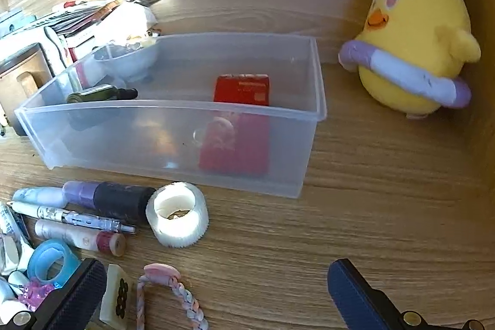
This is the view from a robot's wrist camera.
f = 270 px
Relative to the yellow chick plush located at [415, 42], the red packet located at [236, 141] is on the left in the image.
If the yellow chick plush were picked up and set down at the white tape roll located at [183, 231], it would have traveled across the image to the left.
The vertical direction in the picture that takes the red packet to the white tape roll is down.
